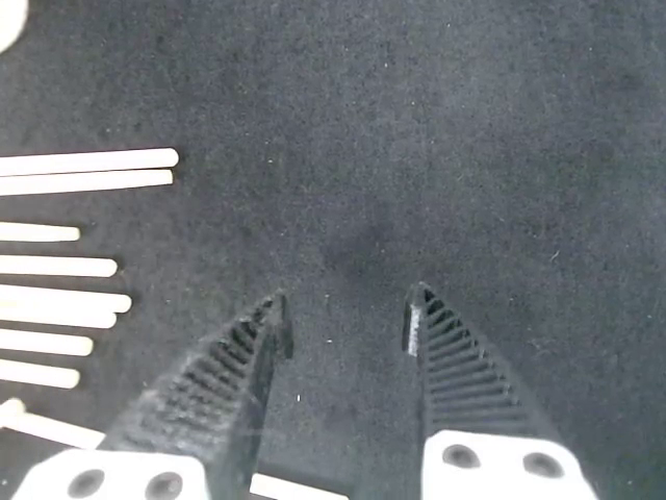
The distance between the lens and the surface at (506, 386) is 95 mm.
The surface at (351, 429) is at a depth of 163 mm.
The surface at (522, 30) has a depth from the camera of 160 mm.
